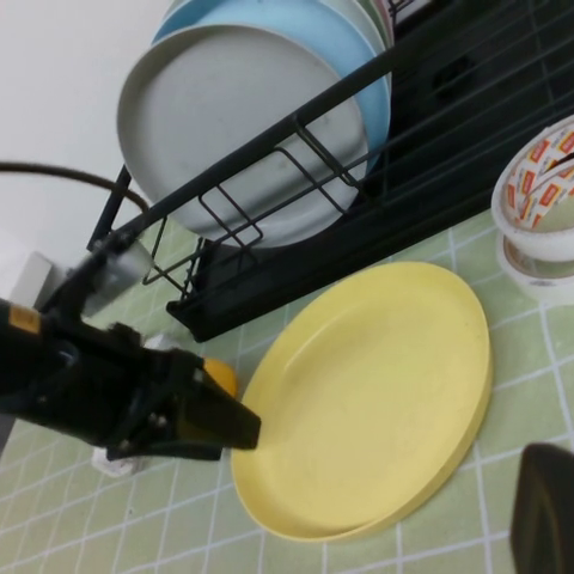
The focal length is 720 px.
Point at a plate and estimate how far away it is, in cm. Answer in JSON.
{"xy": [370, 394], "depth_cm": 45.0}
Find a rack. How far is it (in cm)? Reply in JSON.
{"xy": [487, 71], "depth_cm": 53.6}
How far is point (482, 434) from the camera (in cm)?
38.0
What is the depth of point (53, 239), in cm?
95.2
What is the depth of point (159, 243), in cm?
79.9
